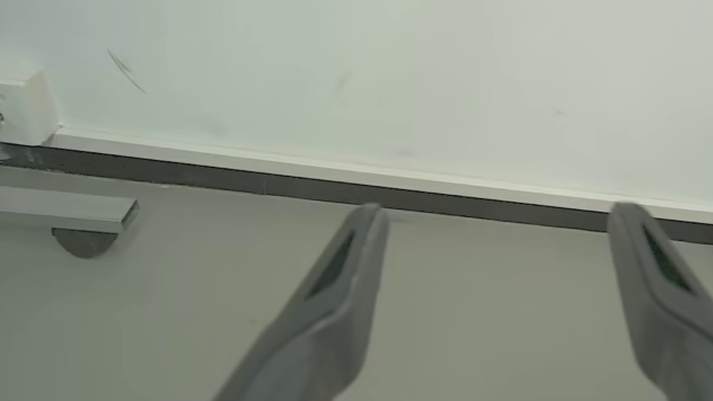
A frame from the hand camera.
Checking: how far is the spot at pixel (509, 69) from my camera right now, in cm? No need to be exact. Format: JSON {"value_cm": 67}
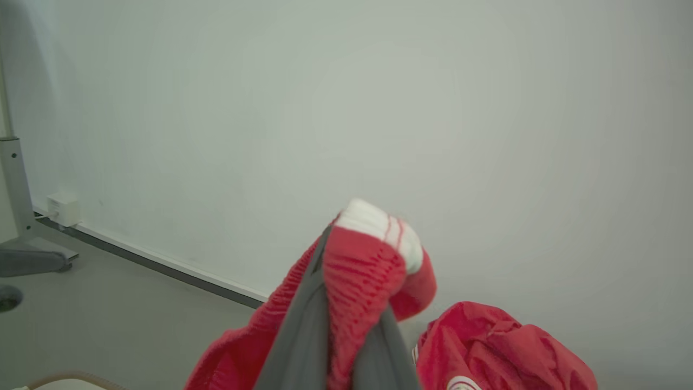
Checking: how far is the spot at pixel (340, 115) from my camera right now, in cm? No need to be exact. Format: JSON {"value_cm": 58}
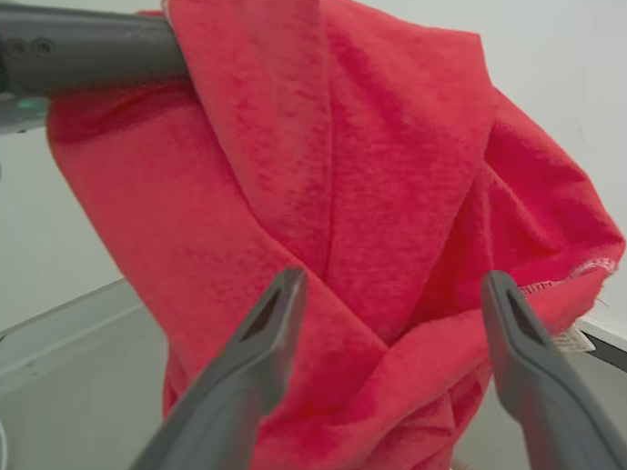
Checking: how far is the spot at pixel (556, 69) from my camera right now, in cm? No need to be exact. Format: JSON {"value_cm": 58}
